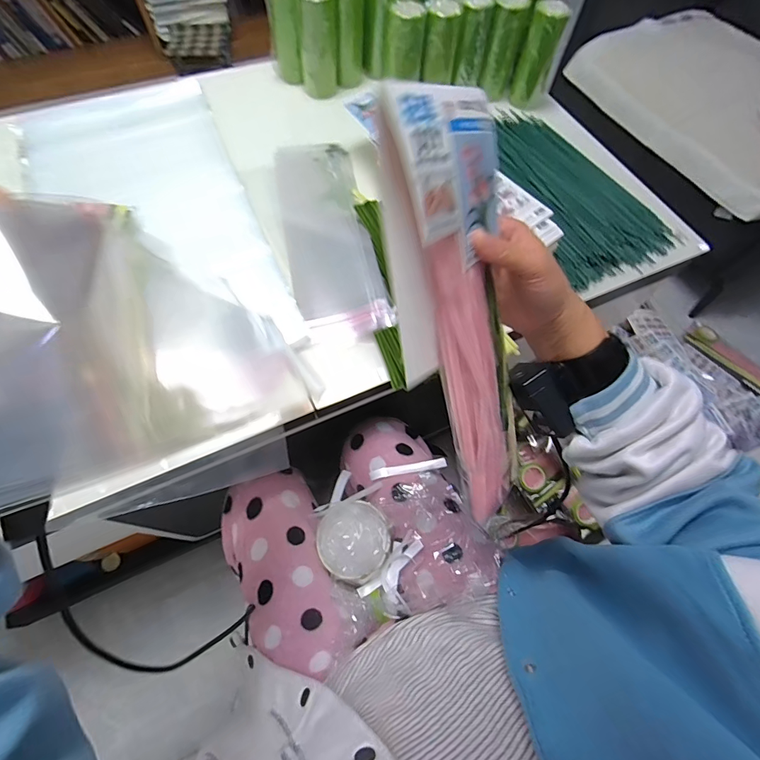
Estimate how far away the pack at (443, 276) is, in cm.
27.8
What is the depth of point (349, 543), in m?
0.510
